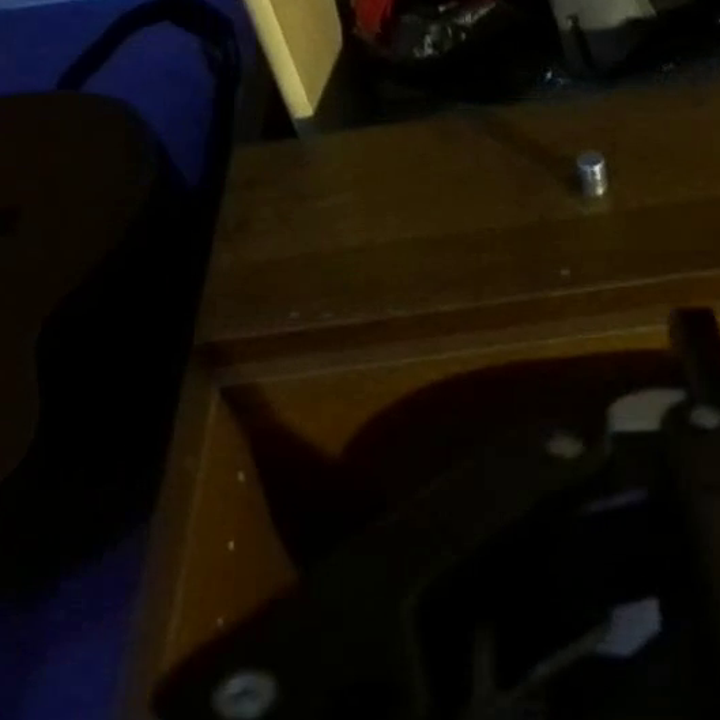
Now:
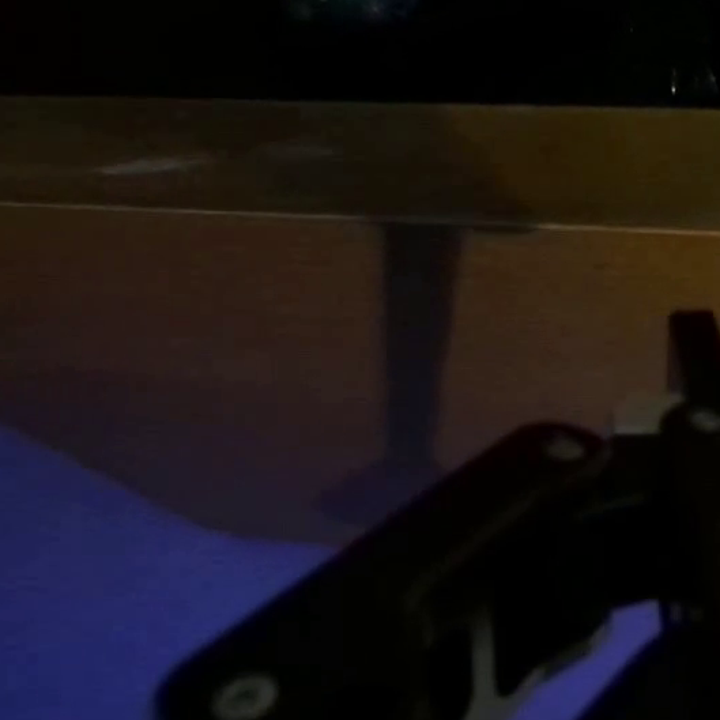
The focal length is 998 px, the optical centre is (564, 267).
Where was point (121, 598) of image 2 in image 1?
out of view
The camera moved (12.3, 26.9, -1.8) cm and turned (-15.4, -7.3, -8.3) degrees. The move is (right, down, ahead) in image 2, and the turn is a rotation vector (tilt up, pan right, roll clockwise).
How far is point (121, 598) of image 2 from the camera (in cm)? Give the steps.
Match in image 1: out of view, so can't triangulate
Estimated depth ≈ 61.2 cm
